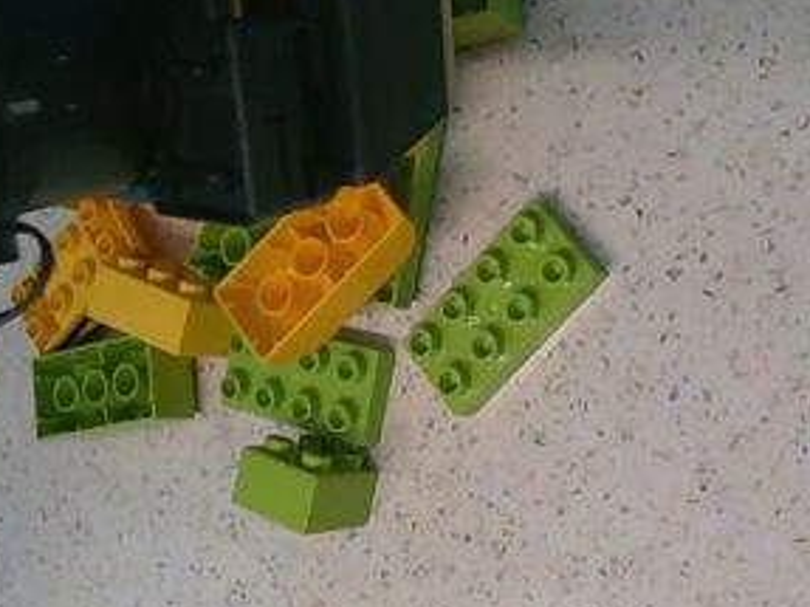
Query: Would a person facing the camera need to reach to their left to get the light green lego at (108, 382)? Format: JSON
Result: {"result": "no"}
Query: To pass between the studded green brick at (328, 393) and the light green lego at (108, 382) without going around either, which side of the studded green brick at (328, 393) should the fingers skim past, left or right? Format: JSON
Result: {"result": "left"}
